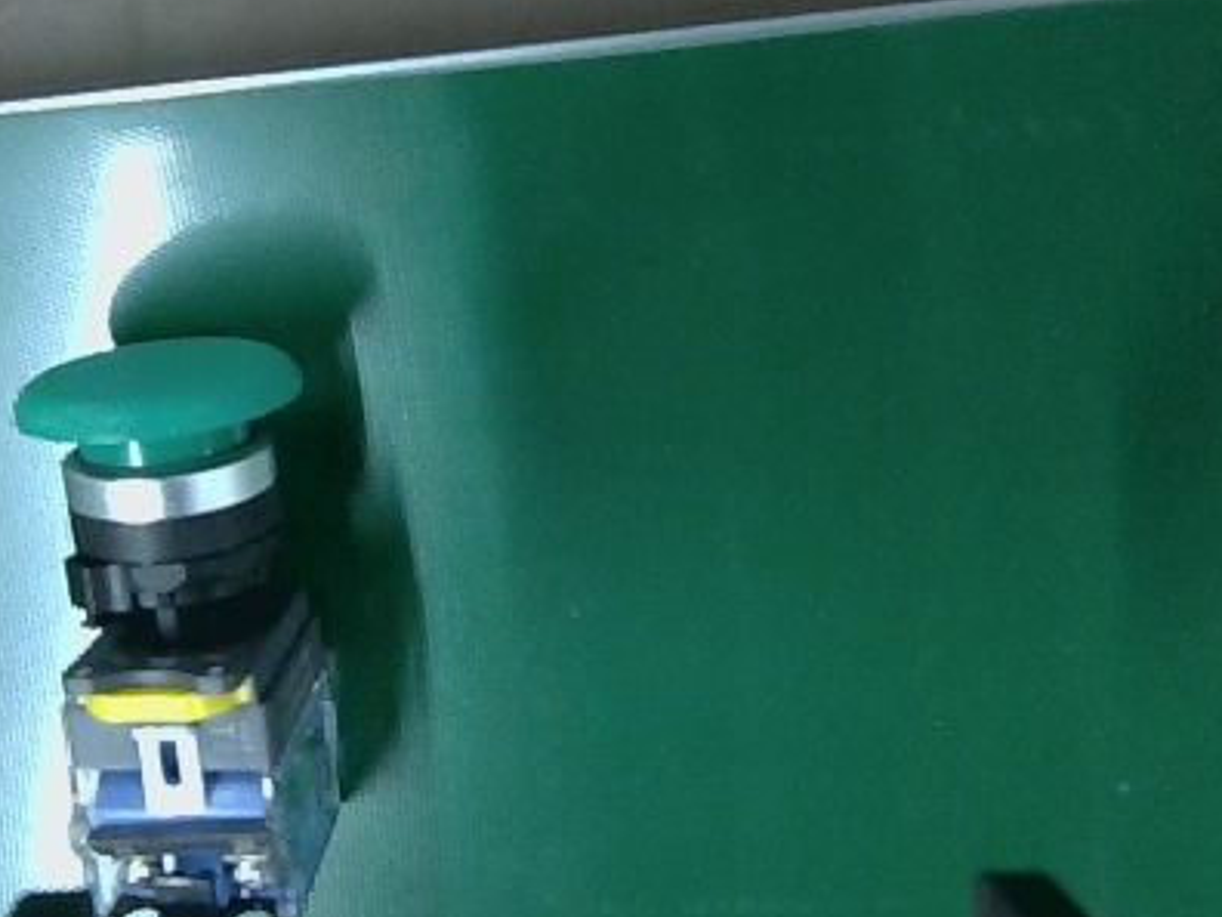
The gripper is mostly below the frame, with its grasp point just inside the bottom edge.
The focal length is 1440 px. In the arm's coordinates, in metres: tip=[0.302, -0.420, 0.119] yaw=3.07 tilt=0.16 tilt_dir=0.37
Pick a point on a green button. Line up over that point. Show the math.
Green button: pixel (171, 402)
Where the gripper would land: (553, 719)
Offset right in the image ~ -0.046 m
Offset up in the image ~ 0.053 m
Image right, in the arm's axes = (cos(yaw), sin(yaw)) = (cos(3.07), sin(3.07)) = (-0.997, 0.072)
Image up, in the arm's axes = (-sin(yaw), cos(yaw)) = (-0.072, -0.997)
Move = offset right * image right + offset up * image up = -0.046 * (-0.997, 0.072) + 0.053 * (-0.072, -0.997) = (0.042, -0.056) m
Target = tip + move = (0.302, -0.420) + (0.042, -0.056) = (0.344, -0.476) m
Length of the move = sqrt(0.042**2 + (-0.056)**2) = 0.070 m
Lined up before moving (within 0.02 m)? 0.070 >= 0.02, so no
